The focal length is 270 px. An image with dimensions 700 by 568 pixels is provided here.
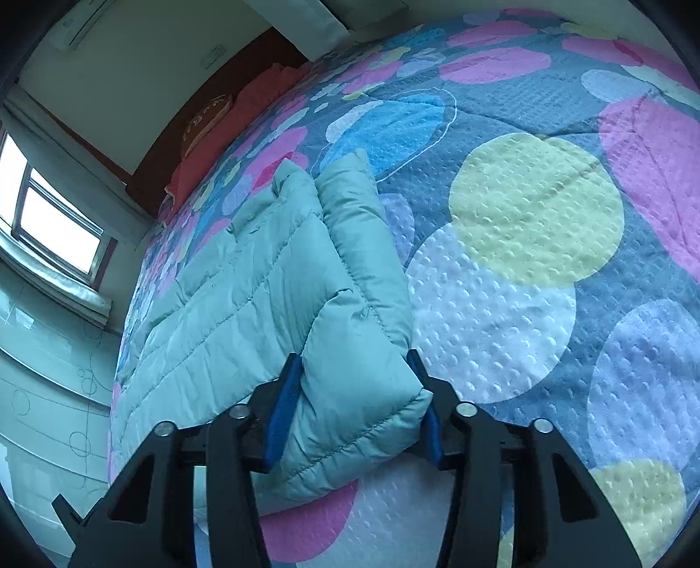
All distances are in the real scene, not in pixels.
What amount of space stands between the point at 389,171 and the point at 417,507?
0.215 metres

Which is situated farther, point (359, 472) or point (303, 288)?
point (303, 288)

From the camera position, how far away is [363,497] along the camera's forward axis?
105 millimetres

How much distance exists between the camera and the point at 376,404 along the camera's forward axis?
0.086 metres

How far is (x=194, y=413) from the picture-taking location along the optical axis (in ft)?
0.449

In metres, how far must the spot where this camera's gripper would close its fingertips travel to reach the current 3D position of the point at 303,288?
0.047

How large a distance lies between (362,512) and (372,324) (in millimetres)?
96

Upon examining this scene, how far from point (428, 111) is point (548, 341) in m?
0.220

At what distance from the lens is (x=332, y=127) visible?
1.016ft

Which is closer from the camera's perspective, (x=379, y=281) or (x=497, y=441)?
(x=497, y=441)

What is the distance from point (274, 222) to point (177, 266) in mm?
442

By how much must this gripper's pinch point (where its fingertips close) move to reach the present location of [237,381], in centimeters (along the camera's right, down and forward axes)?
(-6.5, 1.1, 0.2)

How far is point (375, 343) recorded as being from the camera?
9.9 centimetres

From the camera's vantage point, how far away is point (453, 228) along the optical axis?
0.453 feet

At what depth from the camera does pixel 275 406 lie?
0.083 meters

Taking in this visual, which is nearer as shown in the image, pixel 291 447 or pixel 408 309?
pixel 291 447

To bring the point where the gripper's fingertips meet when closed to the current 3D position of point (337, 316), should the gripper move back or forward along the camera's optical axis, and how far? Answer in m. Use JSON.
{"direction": "back", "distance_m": 0.019}

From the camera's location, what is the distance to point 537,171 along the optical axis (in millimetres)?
115

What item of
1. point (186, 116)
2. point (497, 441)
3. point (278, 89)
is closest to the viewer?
point (497, 441)

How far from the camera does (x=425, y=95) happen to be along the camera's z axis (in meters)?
0.219

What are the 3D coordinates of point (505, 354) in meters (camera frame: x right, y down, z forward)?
(0.063, 0.025, 0.098)

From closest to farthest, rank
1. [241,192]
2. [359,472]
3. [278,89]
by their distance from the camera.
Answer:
1. [359,472]
2. [241,192]
3. [278,89]

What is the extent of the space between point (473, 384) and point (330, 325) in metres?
0.066

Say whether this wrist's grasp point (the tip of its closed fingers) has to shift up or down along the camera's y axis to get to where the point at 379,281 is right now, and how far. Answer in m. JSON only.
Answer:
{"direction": "up", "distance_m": 0.042}

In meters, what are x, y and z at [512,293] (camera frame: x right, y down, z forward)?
(0.071, 0.000, 0.105)

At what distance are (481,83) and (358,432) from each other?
295 mm

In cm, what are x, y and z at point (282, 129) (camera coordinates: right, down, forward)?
(-14.8, -34.0, 46.7)
